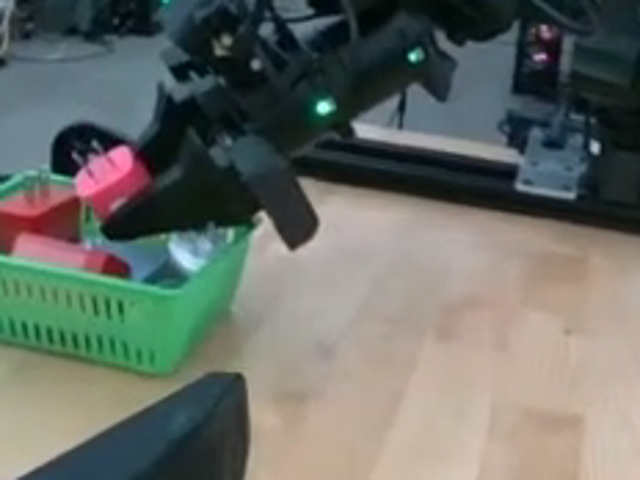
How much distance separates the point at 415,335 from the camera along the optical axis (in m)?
0.532

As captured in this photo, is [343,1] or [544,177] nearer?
[343,1]

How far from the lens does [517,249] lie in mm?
659

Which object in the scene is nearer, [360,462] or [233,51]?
[360,462]

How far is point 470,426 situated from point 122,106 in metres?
3.548

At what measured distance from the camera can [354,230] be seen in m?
0.674

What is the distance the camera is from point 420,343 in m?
0.526

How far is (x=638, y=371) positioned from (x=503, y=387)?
0.088 meters

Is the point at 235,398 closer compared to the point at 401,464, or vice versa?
the point at 235,398

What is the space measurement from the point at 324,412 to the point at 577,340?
0.175m

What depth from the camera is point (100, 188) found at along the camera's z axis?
0.518 m

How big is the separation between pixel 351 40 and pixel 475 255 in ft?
0.708

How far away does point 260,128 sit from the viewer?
19.15 inches

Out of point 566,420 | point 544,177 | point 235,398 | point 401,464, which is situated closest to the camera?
point 235,398

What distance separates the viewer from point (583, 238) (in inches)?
26.92

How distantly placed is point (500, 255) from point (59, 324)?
313 mm

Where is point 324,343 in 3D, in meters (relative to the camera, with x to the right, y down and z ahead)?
(0.004, 0.059, 0.521)

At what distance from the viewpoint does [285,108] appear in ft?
1.604

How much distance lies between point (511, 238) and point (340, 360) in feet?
0.753

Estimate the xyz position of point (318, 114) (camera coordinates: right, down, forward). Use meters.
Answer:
(0.001, -0.069, 0.496)

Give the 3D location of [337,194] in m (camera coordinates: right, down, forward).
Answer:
(0.018, -0.037, 0.741)

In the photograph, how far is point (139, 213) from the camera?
19.49 inches

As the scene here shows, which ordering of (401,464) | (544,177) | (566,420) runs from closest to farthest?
(401,464) < (566,420) < (544,177)
